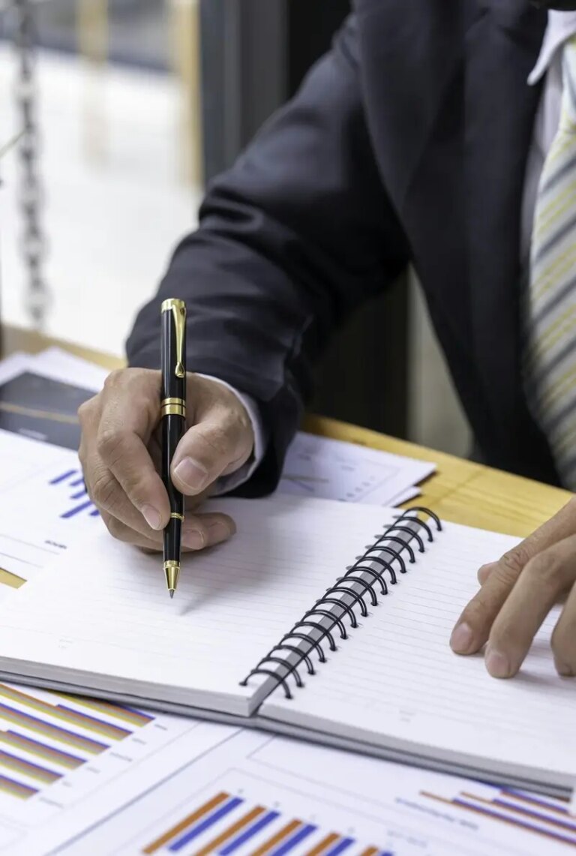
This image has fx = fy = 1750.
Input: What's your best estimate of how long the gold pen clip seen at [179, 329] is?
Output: 4 centimetres
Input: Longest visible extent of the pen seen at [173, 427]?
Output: 14 centimetres
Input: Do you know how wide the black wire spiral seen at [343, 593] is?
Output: 2 centimetres
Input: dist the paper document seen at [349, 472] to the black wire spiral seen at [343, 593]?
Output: 15 centimetres
